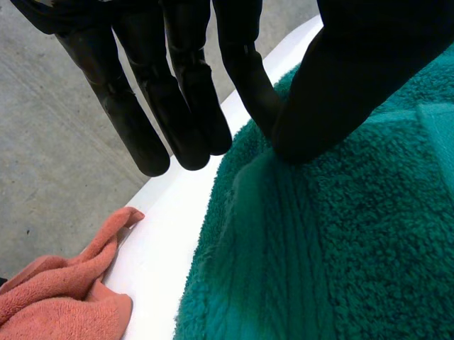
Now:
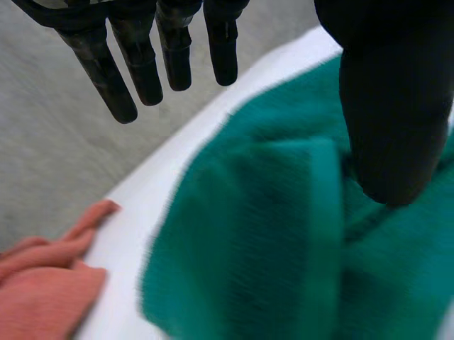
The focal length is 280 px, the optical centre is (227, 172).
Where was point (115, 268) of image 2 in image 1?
[143, 295]
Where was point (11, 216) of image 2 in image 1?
[29, 231]
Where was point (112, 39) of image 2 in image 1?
hidden
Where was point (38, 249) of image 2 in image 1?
[50, 274]
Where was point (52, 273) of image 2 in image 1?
[64, 307]
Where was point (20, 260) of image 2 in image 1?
[28, 290]
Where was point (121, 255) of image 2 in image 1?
[149, 276]
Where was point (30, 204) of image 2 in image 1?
[48, 216]
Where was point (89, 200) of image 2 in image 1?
[110, 208]
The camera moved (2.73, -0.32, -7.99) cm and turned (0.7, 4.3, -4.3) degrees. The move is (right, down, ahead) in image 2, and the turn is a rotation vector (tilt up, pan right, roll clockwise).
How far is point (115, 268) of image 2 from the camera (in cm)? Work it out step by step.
In image 1: (143, 295)
Lens distortion: small
Without the rotation = (143, 295) rotated by (-0.7, -4.3, 4.3) degrees = (109, 295)
Shift in y = 295 − 268 = 27 px
Pixels from centre = 295 − 172 = 123 px
Depth = (focal length × move down − pixels from centre × move ahead) ÷ shift = (280 × (-0.32) − 123 × (-7.99)) ÷ 27 = (-89.6 − (-982.77)) ÷ 27 = 893.17 ÷ 27 = 33.1 cm
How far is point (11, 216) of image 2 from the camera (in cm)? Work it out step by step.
In image 1: (29, 231)
Lens distortion: small
Without the rotation = (29, 231) rotated by (-0.7, -4.3, 4.3) degrees = (-9, 221)
Shift in x = -9 − 11 = -20 px
Pixels from centre = -9 − 227 = -236 px
Depth = (focal length × move right − pixels from centre × move ahead) ÷ shift = (280 × 2.73 − (-236) × (-7.99)) ÷ (-20) = (764.4 − 1885.64) ÷ (-20) = -1121.24 ÷ (-20) = 56.1 cm
